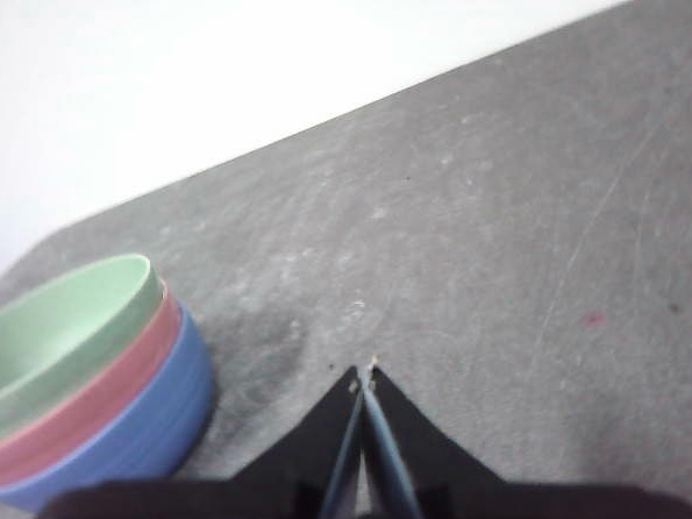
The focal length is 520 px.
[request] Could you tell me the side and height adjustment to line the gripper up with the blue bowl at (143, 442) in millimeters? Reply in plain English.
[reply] Go 117 mm to the left and 111 mm down.
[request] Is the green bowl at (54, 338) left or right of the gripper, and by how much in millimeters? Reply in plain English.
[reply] Roughly 213 mm to the left for the green bowl at (54, 338).
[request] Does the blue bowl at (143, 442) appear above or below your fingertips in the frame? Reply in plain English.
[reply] In the frame, the blue bowl at (143, 442) is below the fingertips.
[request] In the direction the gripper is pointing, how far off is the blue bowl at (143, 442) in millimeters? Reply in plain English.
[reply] It's 114 mm.
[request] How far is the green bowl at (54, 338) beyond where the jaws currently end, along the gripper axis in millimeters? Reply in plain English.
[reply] About 209 mm, forward only.
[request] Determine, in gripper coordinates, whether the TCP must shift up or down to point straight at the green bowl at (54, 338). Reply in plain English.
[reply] To aim directly at the green bowl at (54, 338), the end effector must shift, in its own frame, down.
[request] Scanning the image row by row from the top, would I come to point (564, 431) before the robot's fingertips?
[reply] No.
